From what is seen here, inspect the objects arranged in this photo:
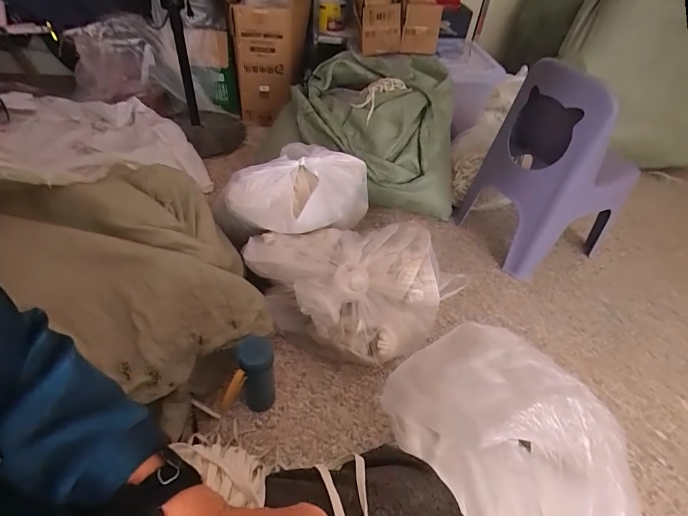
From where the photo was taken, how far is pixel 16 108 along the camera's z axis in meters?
1.522

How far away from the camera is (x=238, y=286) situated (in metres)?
0.757

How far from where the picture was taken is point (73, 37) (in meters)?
1.572

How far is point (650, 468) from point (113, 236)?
120.2 cm

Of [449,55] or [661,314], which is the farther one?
[449,55]

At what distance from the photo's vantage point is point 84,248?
0.686 meters

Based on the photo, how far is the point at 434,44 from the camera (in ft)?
4.402

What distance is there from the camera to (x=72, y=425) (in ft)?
0.828

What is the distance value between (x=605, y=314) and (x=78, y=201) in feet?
4.475

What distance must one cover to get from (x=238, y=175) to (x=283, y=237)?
6.95 inches

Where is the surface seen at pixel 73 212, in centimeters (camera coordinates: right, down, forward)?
(-54.5, -9.1, 76.0)

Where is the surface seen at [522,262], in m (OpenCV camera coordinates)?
(0.538, 0.013, 1.141)

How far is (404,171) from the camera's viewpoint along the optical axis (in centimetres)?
114.6

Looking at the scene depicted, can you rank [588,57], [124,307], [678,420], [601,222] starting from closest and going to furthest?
1. [124,307]
2. [678,420]
3. [601,222]
4. [588,57]

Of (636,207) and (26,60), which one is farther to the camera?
(26,60)

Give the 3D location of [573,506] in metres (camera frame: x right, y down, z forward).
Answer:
(0.288, 0.312, 0.475)

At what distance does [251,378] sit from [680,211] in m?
1.688

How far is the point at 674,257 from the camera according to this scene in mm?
1299

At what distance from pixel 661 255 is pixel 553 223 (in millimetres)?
573

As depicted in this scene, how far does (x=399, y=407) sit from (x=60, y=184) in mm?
761

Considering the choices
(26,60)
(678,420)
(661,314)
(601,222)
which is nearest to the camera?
(678,420)

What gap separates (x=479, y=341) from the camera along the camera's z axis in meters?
0.577

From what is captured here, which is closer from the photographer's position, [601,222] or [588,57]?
[601,222]
